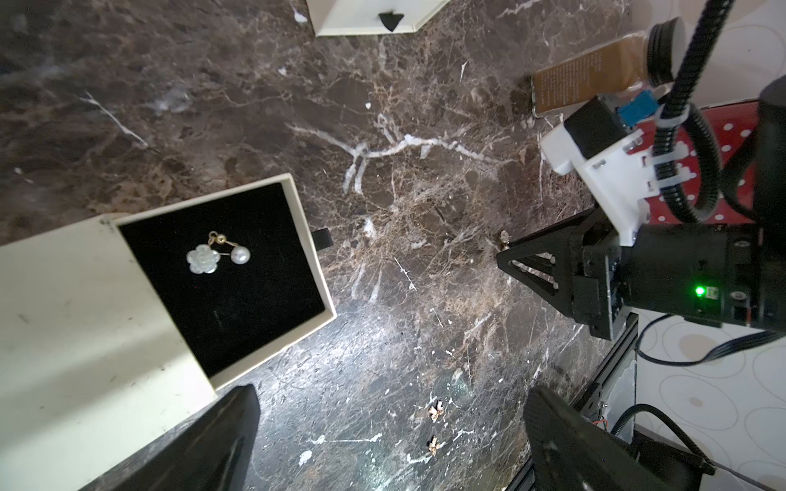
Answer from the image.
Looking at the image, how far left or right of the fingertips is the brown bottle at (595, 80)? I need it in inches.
7.2 inches right

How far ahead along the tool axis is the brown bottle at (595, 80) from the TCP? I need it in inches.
8.5 inches

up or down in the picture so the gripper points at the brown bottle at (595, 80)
Up

